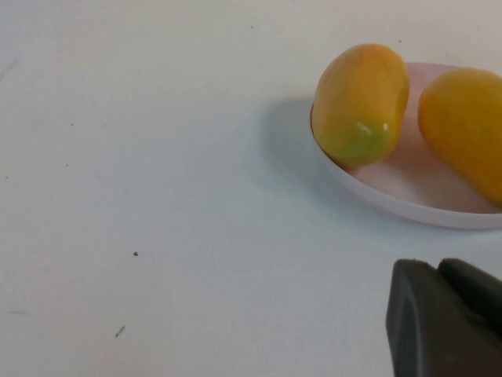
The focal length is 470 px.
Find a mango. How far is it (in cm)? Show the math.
Pixel: (363, 88)
Endpoints: (315, 94), (402, 115)
Span in pixels = sqrt((402 - 315)^2 + (115 - 94)^2) = 89 px
Real span ≈ 5.8 cm
Depth = focal length * real span / span in pixels = 470 * 5.8 / 89 = 30.6 cm
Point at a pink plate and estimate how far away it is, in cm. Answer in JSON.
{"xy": [410, 184], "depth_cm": 31.8}
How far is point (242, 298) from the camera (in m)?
0.258
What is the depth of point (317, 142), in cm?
31.7
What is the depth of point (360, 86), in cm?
29.3
